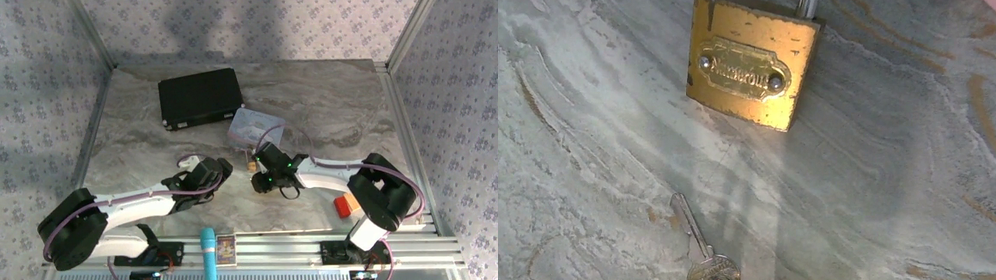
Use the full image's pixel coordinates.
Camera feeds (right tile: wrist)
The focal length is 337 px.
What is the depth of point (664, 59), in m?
0.100
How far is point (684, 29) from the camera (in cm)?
9.8
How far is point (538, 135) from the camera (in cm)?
11.2
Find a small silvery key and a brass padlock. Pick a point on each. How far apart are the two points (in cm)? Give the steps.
Small silvery key: at (702, 254), depth ~ 10.0 cm
Brass padlock: at (753, 70), depth ~ 7.6 cm
Difference across the image ~ 4.9 cm
Depth difference = 10.0 - 7.6 = 2.4 cm
Straight-line distance = sqrt(difference across the image**2 + depth difference**2) = sqrt(4.9**2 + 2.4**2) = 5.5 cm
